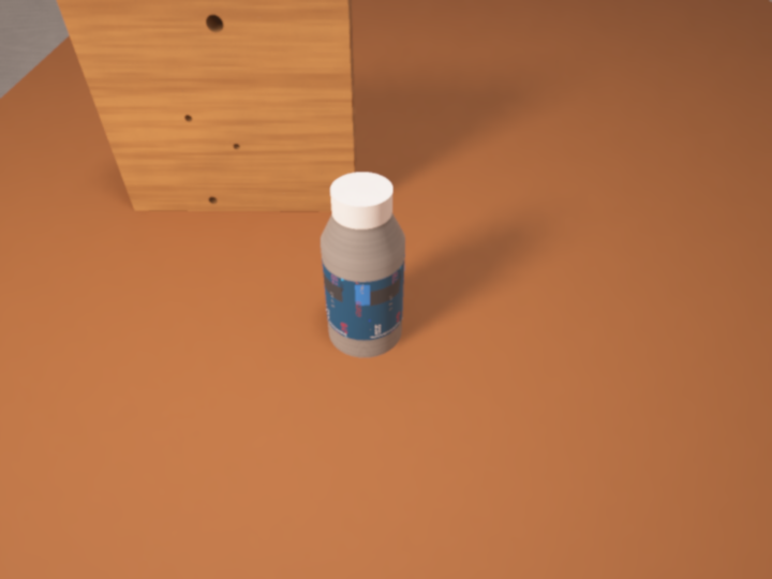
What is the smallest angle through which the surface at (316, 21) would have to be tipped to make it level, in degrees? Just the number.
90

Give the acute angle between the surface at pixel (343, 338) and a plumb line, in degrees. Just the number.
1

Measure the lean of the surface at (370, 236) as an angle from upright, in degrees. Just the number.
25

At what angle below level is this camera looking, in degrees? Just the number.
43

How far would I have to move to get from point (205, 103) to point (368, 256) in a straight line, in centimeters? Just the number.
18.2

